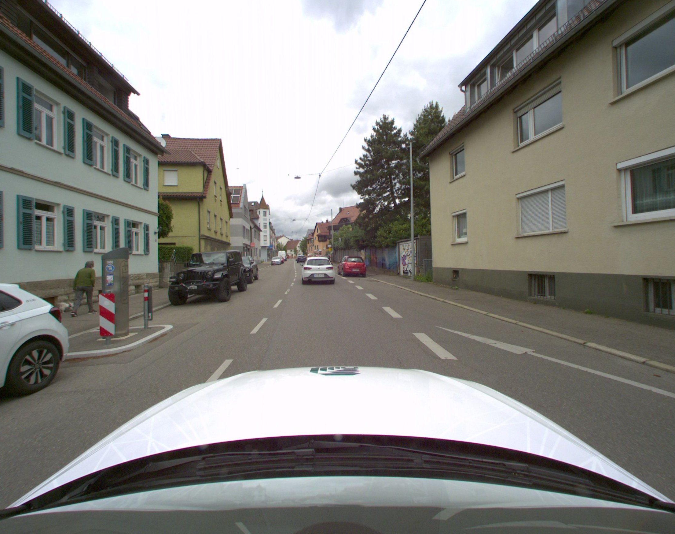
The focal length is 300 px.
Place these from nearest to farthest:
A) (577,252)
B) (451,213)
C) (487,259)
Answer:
(577,252) → (487,259) → (451,213)

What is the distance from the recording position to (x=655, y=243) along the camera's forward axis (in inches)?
247

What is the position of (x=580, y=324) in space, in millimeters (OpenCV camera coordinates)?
(5207, 1216, 6558)

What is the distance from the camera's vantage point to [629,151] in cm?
660

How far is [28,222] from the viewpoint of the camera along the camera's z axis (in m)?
7.70

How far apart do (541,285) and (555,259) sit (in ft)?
3.97

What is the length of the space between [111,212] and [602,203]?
1556 centimetres

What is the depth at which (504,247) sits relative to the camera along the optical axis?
10581 mm

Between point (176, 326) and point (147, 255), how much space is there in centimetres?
863

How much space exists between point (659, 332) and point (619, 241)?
2.11 m

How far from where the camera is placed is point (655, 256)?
6.30 m

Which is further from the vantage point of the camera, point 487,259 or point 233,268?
point 233,268

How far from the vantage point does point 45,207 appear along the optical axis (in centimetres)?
924

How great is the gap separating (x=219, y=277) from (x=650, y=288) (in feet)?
37.6

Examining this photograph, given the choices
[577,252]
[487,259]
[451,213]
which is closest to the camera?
[577,252]

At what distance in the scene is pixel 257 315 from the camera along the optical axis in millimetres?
7785

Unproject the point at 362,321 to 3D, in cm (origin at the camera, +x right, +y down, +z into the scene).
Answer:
(57, 124, 698)

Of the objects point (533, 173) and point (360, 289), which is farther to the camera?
point (360, 289)

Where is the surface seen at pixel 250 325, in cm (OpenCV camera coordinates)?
(-191, 127, 651)

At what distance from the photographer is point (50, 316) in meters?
3.91

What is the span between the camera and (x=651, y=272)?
639cm

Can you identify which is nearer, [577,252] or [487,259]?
[577,252]

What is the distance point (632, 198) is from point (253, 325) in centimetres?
1007
